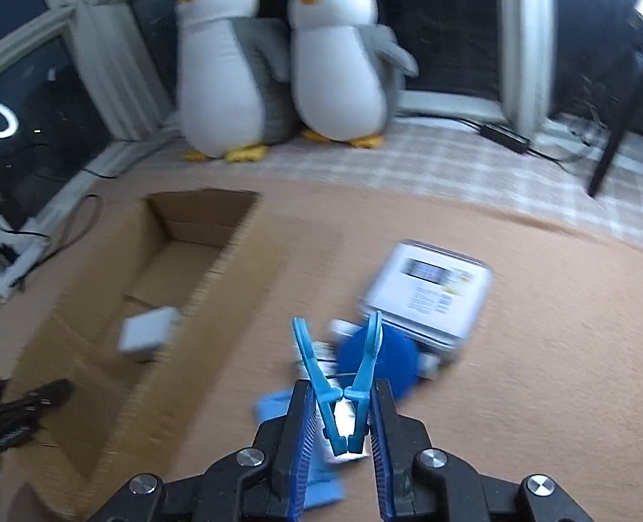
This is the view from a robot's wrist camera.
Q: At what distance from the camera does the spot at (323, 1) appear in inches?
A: 11.6
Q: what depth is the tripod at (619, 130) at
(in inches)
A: 8.9
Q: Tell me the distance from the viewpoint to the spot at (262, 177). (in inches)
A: 16.0
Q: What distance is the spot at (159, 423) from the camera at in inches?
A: 7.0
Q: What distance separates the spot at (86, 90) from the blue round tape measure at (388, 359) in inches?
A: 31.5
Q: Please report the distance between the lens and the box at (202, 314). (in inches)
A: 8.0
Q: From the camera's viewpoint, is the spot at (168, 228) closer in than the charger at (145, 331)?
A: no
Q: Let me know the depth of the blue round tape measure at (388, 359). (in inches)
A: 7.5
